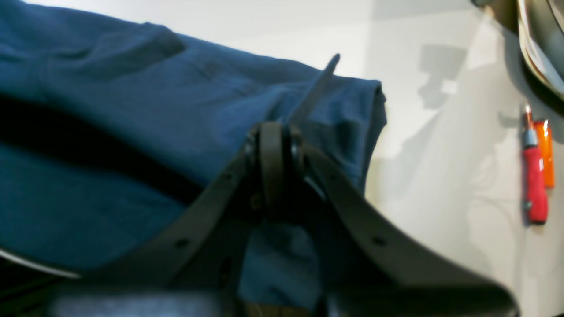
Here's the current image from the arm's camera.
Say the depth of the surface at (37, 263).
136 millimetres.

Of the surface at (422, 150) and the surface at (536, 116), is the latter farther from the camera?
Yes.

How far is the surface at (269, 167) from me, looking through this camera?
98 millimetres.

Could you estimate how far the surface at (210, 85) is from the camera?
179 millimetres.

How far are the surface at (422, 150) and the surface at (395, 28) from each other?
135 millimetres.

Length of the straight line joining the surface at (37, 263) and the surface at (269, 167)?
152 millimetres.

